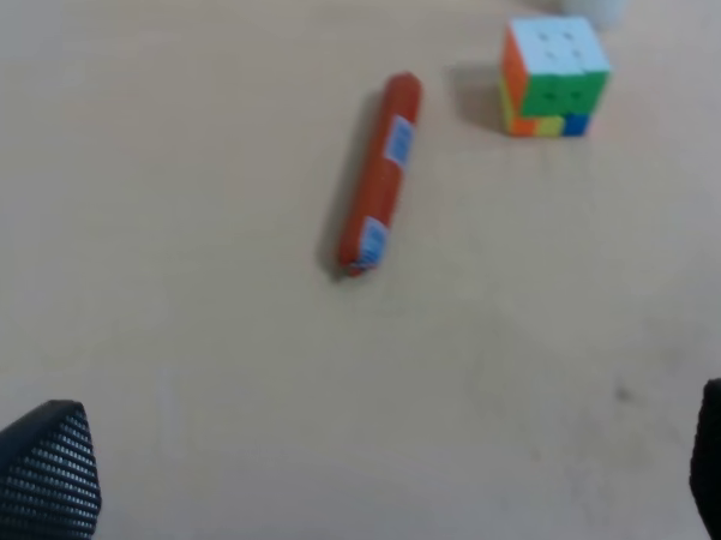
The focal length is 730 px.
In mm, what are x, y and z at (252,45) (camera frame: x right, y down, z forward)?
(-80, -168, 550)

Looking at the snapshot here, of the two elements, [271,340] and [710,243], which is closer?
[271,340]

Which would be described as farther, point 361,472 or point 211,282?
point 211,282

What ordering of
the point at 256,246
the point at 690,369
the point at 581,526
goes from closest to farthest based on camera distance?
1. the point at 581,526
2. the point at 690,369
3. the point at 256,246

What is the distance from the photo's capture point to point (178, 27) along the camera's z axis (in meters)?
0.559

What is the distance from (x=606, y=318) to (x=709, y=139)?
17.9 centimetres

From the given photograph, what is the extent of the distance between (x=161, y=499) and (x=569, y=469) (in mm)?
199

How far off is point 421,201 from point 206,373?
6.85 inches

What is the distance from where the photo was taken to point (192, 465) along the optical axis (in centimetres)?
36.0

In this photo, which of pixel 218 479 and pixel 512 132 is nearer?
pixel 218 479

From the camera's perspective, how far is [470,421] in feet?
1.244

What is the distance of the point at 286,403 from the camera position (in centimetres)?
38.1

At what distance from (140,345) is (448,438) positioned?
0.562ft

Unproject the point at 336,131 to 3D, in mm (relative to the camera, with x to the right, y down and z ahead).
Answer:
(-16, -95, 501)

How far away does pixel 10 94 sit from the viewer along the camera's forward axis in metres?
0.509

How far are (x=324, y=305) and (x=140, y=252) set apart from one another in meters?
0.114

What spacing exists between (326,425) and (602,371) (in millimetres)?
153

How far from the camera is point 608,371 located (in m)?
0.400

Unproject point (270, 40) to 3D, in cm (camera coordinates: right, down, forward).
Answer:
(-6.7, -17.3, 55.5)

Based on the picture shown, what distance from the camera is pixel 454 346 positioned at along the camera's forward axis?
1.330 feet

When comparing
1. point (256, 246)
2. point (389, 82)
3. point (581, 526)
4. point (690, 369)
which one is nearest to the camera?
point (581, 526)

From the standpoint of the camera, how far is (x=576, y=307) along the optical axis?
0.423 metres

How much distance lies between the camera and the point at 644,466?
36.9 cm
